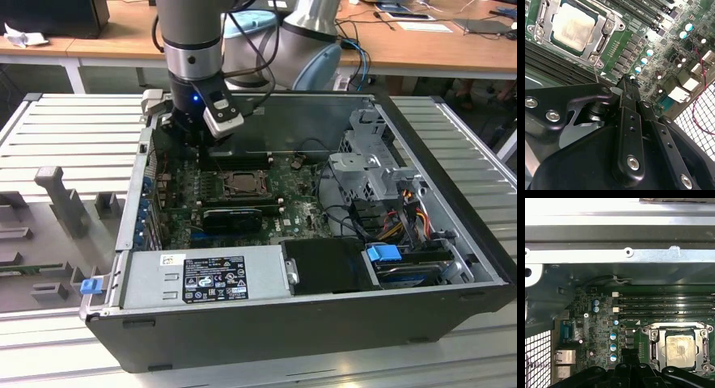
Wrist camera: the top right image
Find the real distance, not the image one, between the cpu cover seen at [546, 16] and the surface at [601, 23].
About 0.061m.
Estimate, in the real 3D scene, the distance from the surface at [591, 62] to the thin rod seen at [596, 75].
About 0.021m.
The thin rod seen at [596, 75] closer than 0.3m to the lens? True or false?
True.
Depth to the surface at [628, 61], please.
About 0.204m.
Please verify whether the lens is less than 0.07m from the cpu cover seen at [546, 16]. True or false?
False.
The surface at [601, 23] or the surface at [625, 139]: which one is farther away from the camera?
The surface at [601, 23].
